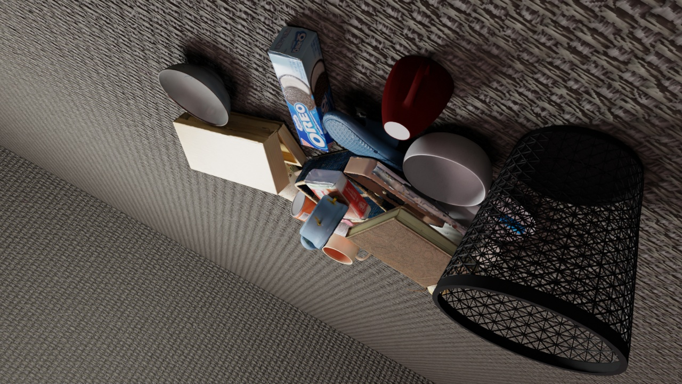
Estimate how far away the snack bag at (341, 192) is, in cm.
87.6
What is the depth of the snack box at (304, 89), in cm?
76.0
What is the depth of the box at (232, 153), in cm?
101.4
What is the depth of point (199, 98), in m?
0.879
